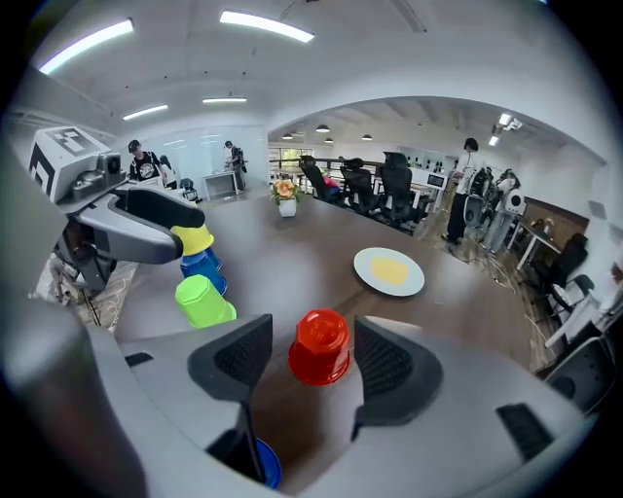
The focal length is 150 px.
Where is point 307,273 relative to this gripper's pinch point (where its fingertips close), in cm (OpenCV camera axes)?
(-0.4, 0.3, 19.1)

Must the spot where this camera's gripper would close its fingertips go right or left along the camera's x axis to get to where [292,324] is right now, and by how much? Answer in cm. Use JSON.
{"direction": "left", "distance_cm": 2.3}

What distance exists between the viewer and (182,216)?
5.54 inches

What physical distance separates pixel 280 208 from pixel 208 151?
5.244 metres

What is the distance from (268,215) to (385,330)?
1.933 ft

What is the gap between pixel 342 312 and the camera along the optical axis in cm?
21.9

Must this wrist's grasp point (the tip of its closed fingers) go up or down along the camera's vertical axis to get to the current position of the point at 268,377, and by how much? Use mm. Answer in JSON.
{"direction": "down", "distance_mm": 104}

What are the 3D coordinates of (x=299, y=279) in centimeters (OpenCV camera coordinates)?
(-2.6, 6.5, 28.2)

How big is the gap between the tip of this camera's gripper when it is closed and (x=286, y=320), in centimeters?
12.1

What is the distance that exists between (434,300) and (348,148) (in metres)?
5.535

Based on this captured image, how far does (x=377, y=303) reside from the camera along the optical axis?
0.760 feet

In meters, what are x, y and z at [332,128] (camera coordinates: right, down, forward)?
(0.669, -4.011, 4.176)

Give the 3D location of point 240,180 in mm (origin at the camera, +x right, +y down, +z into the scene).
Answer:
(-2294, -2125, 4189)

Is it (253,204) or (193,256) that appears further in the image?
(253,204)

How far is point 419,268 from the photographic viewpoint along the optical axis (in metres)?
0.288

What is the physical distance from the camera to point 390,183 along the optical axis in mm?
1513

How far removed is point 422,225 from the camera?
7.982 feet

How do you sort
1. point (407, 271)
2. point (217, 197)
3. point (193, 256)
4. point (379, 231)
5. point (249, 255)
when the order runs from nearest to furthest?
1. point (193, 256)
2. point (407, 271)
3. point (249, 255)
4. point (379, 231)
5. point (217, 197)

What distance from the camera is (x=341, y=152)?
452.4 cm

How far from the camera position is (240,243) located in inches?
15.50

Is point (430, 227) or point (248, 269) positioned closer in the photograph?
point (248, 269)

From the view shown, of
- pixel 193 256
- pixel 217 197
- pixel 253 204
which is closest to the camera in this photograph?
pixel 193 256

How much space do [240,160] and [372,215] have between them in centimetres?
413.7

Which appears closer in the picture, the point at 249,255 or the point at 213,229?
the point at 249,255

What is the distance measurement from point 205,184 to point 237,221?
4807mm

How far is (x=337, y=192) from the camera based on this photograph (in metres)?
2.197

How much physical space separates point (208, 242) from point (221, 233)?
24.9 cm
